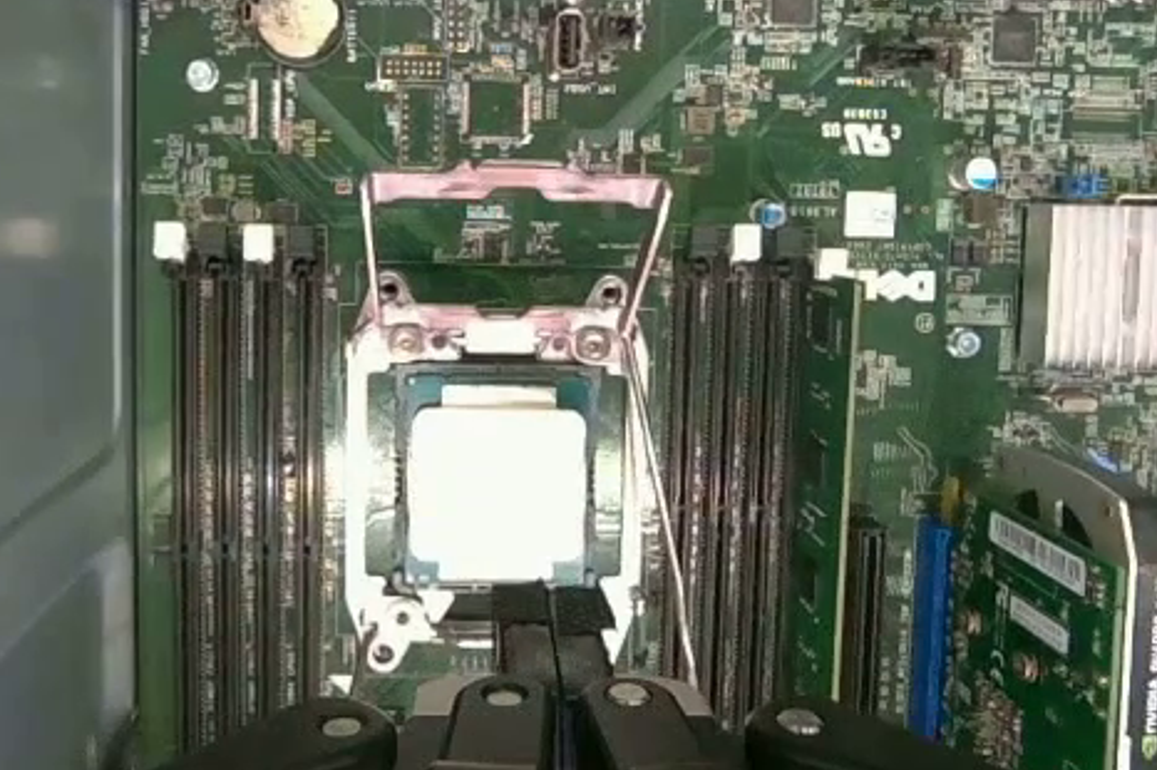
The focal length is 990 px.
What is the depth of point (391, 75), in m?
0.246
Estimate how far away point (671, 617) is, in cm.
25.8
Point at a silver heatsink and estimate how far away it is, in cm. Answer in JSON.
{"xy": [1118, 299], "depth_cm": 24.9}
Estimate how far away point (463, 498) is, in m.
0.246
